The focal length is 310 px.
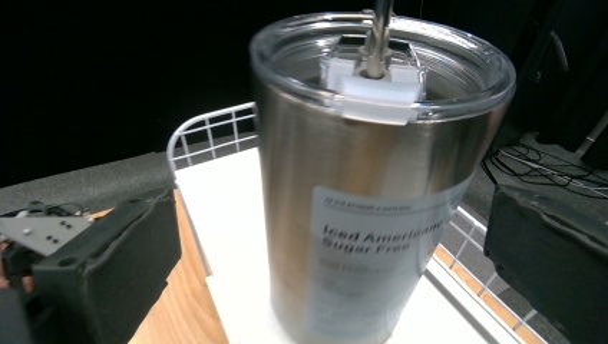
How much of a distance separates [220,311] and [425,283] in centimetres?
14.1

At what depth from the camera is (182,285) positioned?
1.408ft

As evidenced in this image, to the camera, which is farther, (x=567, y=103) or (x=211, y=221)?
(x=567, y=103)

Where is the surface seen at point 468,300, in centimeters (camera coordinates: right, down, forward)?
(11.1, 8.7, 20.8)

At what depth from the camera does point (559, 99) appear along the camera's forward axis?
67.14 inches

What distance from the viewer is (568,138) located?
1.769 m

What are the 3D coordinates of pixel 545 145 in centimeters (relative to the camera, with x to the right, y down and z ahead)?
(143.5, -15.5, 183.2)

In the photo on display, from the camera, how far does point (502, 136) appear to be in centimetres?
163.5

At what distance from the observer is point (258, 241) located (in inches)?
9.31

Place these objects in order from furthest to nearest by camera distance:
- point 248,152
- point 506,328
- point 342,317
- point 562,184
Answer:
point 562,184, point 248,152, point 506,328, point 342,317

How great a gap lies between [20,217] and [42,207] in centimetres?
2.7

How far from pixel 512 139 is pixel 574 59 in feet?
1.508

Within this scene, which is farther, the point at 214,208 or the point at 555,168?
the point at 555,168

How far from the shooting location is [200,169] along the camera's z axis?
0.988 feet

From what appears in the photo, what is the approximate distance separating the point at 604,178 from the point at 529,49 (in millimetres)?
930

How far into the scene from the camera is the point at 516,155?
5.719 feet

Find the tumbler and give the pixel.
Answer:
[373, 194]

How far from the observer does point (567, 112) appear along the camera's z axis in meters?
1.717
